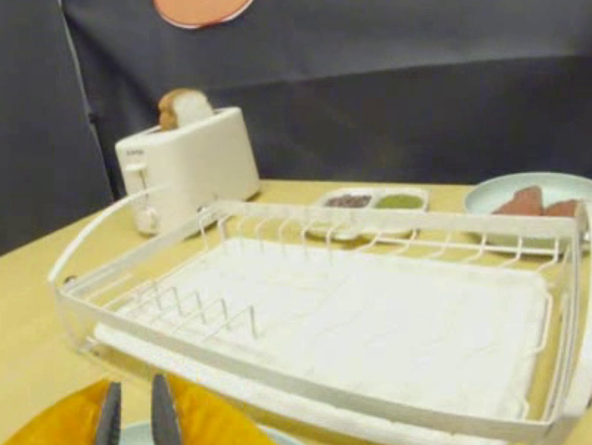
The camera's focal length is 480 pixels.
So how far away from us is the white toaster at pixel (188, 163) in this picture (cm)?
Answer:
approximately 63.2 cm
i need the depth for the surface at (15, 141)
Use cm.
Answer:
approximately 95.6 cm
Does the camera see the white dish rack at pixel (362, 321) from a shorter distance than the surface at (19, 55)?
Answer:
yes
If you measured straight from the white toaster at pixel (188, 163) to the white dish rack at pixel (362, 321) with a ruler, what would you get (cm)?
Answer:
approximately 36.5 cm
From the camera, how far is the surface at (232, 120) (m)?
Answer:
approximately 0.704 m
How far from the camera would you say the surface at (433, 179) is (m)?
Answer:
approximately 0.840 m
